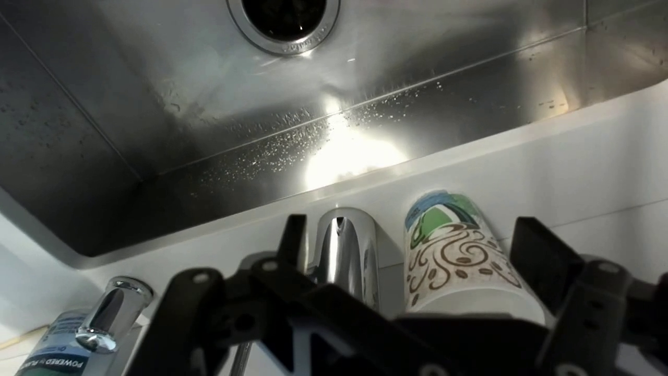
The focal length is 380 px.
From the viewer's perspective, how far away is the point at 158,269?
15.31 inches

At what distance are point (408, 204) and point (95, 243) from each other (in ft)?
1.133

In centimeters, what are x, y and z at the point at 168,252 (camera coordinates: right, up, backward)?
(-16.4, -6.2, -37.4)

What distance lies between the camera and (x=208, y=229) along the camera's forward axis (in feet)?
1.191

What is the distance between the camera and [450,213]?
0.926 feet

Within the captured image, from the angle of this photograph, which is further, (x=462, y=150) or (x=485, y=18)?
(x=485, y=18)

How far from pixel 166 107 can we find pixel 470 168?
37.4cm

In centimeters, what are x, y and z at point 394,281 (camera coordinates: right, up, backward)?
(5.5, -8.9, -36.5)

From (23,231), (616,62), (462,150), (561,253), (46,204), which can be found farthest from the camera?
(46,204)

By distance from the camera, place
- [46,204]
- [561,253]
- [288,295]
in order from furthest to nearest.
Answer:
[46,204]
[561,253]
[288,295]

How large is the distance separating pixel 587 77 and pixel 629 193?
116 millimetres

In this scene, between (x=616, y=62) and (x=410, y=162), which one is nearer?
(x=410, y=162)

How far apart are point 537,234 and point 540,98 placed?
0.288 m

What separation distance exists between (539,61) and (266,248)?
0.348 meters

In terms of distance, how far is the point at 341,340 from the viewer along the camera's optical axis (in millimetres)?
80

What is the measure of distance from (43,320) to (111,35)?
13.14 inches

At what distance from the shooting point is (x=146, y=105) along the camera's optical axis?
0.476 meters

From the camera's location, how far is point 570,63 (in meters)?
0.388

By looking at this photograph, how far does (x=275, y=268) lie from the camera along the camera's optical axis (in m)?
0.113

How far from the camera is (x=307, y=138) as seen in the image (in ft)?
1.525

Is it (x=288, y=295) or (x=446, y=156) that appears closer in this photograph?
(x=288, y=295)

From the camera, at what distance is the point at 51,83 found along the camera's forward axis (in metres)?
0.443

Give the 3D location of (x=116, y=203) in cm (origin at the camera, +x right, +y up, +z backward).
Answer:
(-27.9, -1.8, -48.5)
